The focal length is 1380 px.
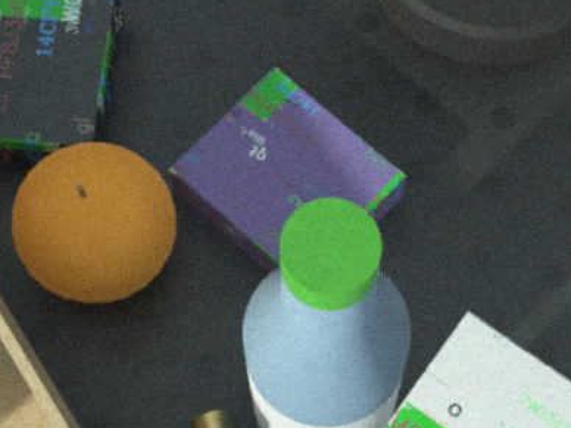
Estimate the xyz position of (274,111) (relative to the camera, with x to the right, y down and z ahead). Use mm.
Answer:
(-5, -48, 643)

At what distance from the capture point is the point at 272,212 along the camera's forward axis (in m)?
0.625

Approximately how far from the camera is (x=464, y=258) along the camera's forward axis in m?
0.646

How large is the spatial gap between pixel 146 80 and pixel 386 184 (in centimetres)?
13.5

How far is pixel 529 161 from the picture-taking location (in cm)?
66.3

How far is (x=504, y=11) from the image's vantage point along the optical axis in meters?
0.652

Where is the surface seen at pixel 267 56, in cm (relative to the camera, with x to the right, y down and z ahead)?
(-0.9, -7.8, 68.4)

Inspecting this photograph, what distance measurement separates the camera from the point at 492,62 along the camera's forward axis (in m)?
0.673

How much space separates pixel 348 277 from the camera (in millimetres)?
401

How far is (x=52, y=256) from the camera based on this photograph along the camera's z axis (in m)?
0.591

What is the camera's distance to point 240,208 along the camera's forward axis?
0.626 m

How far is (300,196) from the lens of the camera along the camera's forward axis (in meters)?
0.628

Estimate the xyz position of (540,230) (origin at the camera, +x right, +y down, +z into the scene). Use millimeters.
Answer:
(121, 8, 650)
